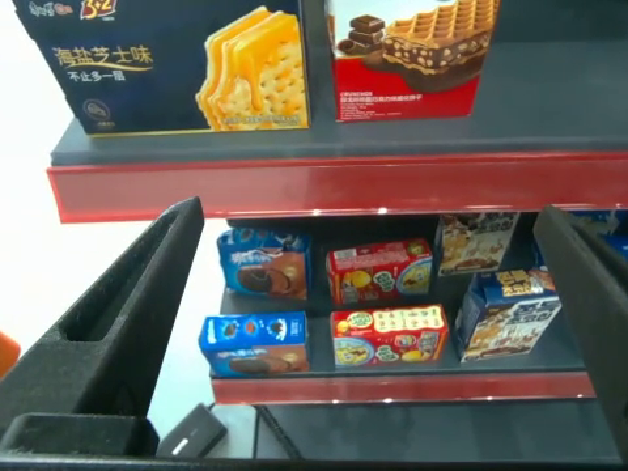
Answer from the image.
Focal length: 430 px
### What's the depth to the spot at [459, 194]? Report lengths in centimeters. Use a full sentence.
The spot at [459, 194] lies at roughly 25.8 centimeters from the camera.

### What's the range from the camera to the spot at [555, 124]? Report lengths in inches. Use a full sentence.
From the viewpoint of this photo, the spot at [555, 124] is 10.8 inches away.

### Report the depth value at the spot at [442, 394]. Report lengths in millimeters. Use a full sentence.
In this image, the depth of the spot at [442, 394] is roughly 564 millimeters.

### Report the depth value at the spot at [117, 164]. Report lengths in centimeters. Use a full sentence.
From the viewpoint of this photo, the spot at [117, 164] is 27.3 centimeters away.

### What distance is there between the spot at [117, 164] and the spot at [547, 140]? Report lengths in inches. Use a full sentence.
The segment joining the spot at [117, 164] and the spot at [547, 140] has a length of 10.4 inches.

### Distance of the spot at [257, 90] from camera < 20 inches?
Yes

